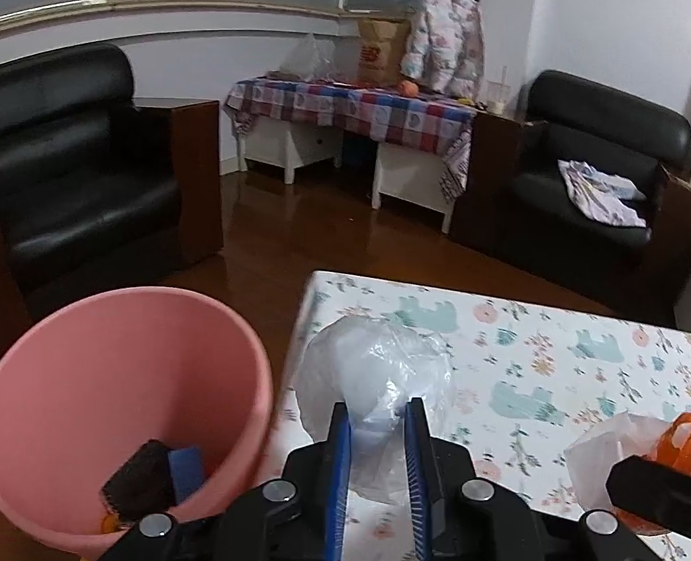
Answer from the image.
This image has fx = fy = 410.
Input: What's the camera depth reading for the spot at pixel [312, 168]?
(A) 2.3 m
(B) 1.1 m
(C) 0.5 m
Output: A
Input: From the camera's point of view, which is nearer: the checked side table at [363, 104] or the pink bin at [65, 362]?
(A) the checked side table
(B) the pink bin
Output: B
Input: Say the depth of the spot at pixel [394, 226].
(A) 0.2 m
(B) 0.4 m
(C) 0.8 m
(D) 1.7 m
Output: D
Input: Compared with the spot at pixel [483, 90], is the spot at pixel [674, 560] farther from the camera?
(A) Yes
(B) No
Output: B
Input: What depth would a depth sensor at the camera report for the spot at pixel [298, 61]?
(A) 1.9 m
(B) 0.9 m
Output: A
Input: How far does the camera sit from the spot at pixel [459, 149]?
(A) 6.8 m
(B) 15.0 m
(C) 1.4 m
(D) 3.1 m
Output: C
